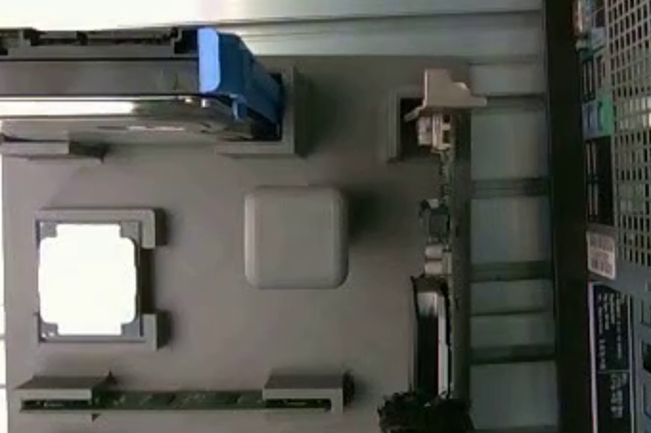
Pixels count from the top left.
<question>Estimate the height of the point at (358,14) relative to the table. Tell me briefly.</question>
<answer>Its height is 0.0 inches.</answer>
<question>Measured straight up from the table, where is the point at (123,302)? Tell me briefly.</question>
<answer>Its height is 0.8 inches.</answer>
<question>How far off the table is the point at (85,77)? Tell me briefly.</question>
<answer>It's 6.0 inches up.</answer>
